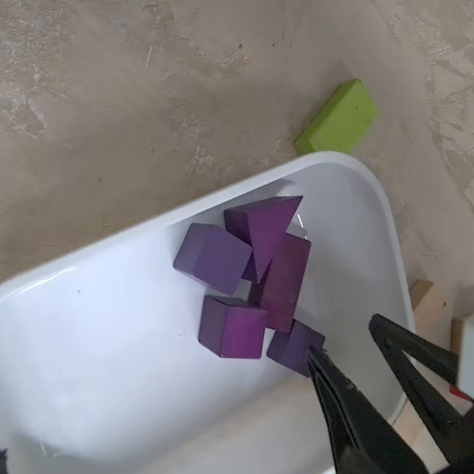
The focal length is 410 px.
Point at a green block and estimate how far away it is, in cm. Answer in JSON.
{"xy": [336, 130], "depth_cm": 27.3}
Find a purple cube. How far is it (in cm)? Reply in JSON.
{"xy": [229, 321], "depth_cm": 23.6}
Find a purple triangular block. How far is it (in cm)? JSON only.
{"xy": [258, 222], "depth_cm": 23.8}
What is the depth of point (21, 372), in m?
0.22
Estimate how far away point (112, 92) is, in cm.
23.0
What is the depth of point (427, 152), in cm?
32.1
